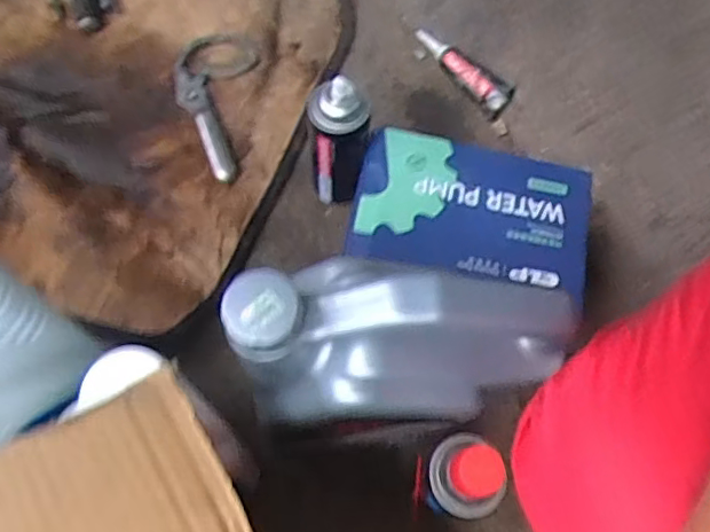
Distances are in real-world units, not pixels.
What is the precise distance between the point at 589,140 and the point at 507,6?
202 mm

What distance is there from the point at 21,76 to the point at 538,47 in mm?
625

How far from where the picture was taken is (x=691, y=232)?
67.6 centimetres

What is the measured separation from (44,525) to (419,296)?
0.222 m

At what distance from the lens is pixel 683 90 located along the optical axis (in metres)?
0.737

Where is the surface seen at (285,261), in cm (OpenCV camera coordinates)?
(-7.6, -0.4, 70.2)

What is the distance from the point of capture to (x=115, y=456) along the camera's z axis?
1.049 feet

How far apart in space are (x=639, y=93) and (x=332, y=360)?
21.26 inches

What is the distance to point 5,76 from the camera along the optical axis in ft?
2.540

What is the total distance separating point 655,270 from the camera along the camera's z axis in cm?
67.7

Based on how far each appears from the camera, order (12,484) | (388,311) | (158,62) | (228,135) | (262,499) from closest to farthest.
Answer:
(12,484)
(388,311)
(262,499)
(228,135)
(158,62)

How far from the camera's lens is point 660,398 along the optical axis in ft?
0.956

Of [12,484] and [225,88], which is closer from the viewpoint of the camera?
[12,484]

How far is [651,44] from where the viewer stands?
764 millimetres

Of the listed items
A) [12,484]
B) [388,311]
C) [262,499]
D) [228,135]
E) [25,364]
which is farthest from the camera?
[228,135]

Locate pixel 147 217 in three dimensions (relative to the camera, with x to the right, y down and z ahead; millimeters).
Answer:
(-222, -52, 685)

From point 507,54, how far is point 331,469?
512mm

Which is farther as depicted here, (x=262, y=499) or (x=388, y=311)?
(x=262, y=499)

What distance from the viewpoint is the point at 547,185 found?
0.606 metres

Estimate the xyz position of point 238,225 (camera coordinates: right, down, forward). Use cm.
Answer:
(-12.7, -4.4, 69.9)

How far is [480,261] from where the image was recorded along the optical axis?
0.576m

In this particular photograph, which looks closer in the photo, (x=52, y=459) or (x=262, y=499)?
(x=52, y=459)

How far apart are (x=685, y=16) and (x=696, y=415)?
2.224ft
